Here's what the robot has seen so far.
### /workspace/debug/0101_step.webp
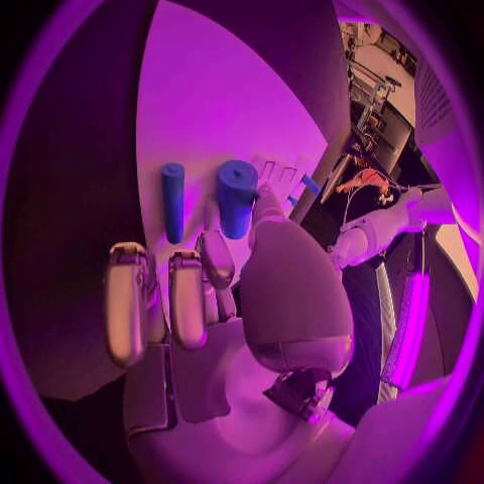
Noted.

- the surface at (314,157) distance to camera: 27 cm
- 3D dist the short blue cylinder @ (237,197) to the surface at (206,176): 3 cm
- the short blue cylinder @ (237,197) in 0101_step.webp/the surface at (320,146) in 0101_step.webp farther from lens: The surface at (320,146) in 0101_step.webp
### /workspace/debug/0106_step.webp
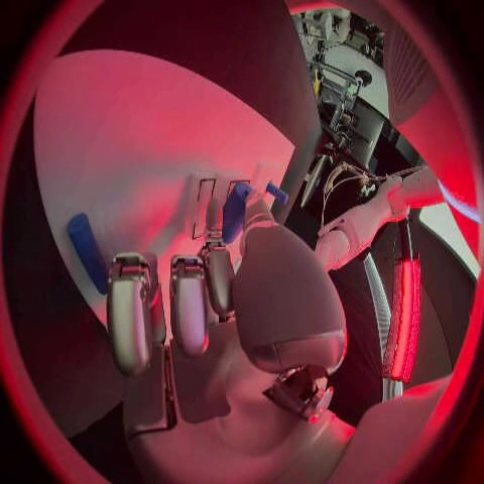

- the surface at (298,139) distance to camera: 30 cm
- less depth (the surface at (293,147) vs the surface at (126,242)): The surface at (126,242)
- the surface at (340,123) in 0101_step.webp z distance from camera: 27 cm
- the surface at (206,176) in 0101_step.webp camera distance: 11 cm
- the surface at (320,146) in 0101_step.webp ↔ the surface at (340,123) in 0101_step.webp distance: 15 cm
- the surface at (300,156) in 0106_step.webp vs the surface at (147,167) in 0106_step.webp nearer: The surface at (147,167) in 0106_step.webp
